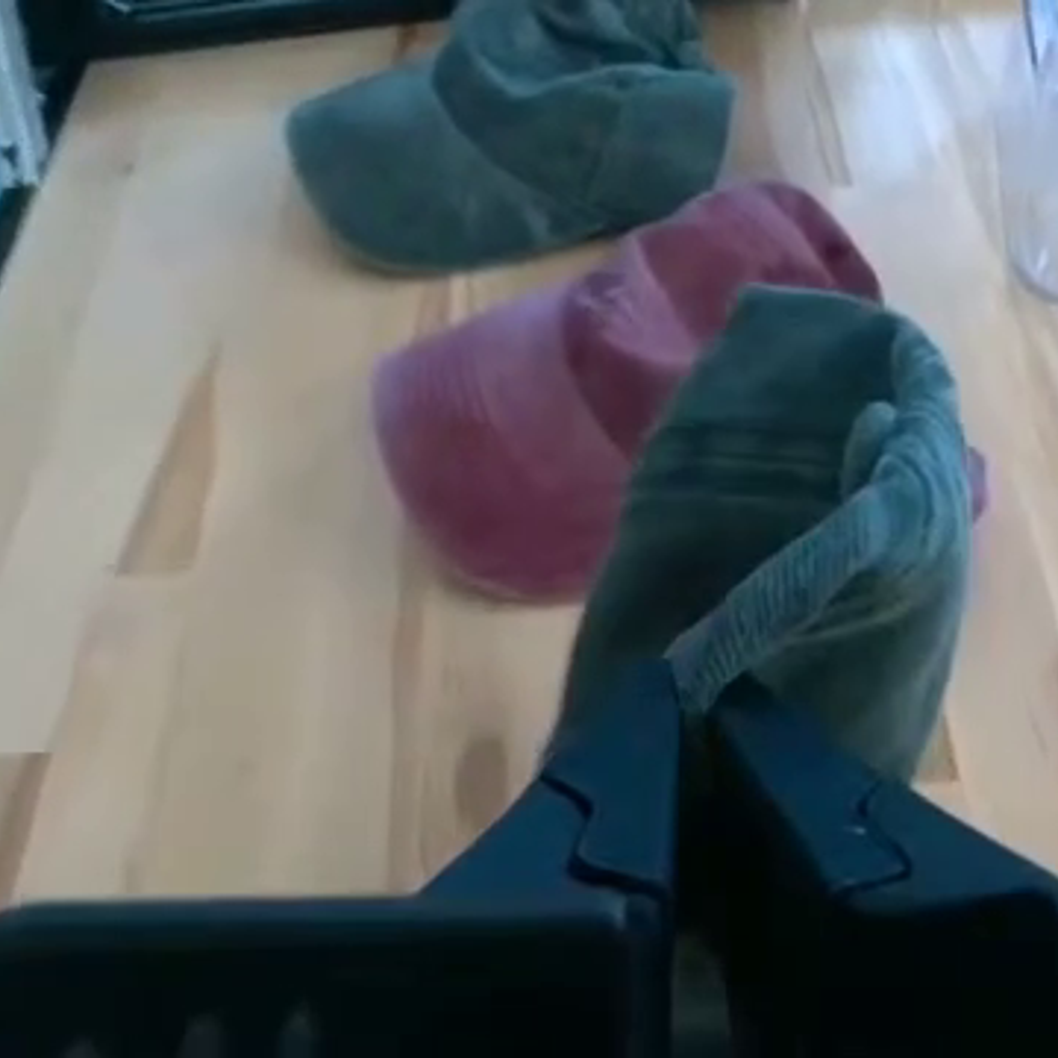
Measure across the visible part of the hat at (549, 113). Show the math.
True span ~ 19.2 cm
Edge pixels: (300, 182), (709, 70)
Apparent span = sqrt((709 - 300)**2 + (182 - 70)**2) = 424 px
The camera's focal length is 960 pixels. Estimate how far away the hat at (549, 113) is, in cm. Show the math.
Distance = focal length * true span / apparent span = 960 * 19.2 / 424 = 43.5 cm
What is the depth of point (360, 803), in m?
0.317
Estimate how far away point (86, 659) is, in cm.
35.5
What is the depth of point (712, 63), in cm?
49.8
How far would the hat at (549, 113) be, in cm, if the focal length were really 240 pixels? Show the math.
Distance = focal length * true span / apparent span = 240 * 19.2 / 424 = 10.9 cm
